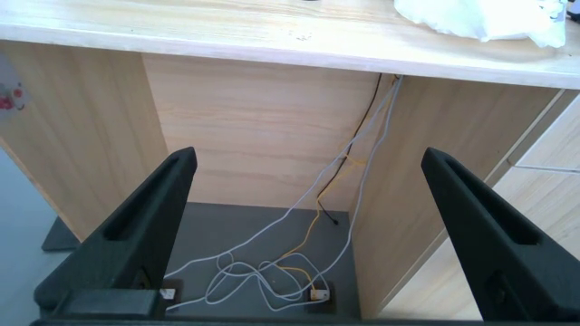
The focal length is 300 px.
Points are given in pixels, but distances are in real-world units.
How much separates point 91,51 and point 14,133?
27.1 cm

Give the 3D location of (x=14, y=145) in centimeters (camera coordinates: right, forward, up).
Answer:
(-42.2, 46.0, 3.6)

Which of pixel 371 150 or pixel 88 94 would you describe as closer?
pixel 88 94

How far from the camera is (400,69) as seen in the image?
1.012 feet

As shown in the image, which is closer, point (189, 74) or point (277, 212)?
point (189, 74)

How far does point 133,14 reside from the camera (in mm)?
343

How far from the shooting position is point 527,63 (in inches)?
12.77

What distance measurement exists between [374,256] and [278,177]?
466mm

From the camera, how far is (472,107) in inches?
21.51

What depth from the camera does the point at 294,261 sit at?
118.9 cm

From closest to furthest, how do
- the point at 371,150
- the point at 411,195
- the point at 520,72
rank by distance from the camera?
the point at 520,72 < the point at 411,195 < the point at 371,150

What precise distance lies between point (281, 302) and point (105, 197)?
0.695 meters

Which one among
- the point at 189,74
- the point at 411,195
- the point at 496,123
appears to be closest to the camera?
the point at 496,123

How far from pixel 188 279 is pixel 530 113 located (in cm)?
111.5

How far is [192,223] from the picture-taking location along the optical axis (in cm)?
126.8

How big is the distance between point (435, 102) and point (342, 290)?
77.3cm

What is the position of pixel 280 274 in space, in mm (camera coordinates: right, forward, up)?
(-36, 1152, -408)

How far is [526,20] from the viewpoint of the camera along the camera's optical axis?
1.156 feet

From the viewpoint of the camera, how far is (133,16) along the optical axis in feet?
1.101

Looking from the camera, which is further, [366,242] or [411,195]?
[366,242]

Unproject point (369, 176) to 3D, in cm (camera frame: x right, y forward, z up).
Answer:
(28.4, 107.6, -2.8)

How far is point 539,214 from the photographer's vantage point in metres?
0.495

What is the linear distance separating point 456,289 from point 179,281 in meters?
0.906
